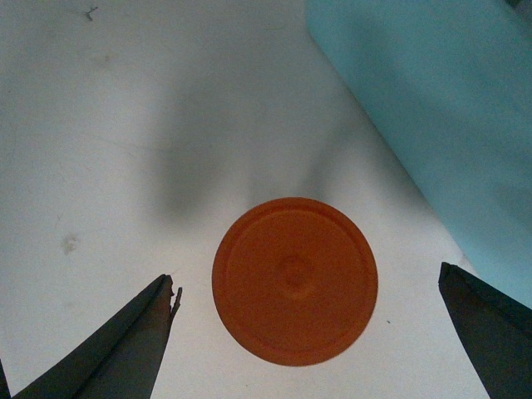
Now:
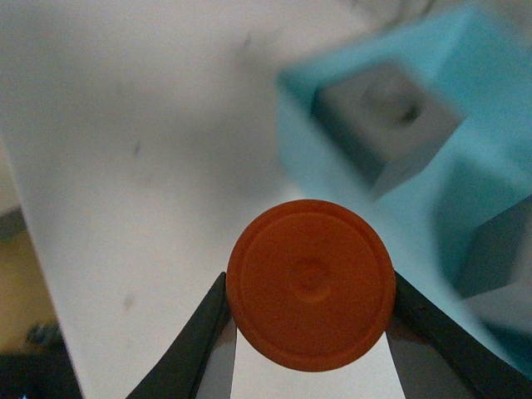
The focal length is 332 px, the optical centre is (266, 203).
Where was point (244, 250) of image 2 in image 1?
moved
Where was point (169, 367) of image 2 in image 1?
on the gripper
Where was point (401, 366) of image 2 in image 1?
on the gripper
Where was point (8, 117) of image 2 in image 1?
out of view
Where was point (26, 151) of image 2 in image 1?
out of view
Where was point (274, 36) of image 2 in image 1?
out of view
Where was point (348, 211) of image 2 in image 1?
moved
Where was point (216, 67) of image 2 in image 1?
out of view
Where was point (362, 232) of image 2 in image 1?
on the gripper
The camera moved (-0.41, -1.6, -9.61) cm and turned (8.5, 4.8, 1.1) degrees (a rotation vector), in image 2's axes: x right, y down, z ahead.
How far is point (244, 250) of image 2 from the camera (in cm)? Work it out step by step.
Same point in image 1: it moved, so can't triangulate
Depth ~ 9.2 cm
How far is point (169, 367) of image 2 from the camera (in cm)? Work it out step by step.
Same point in image 1: it moves with the camera, so can't triangulate
Depth ~ 6.5 cm
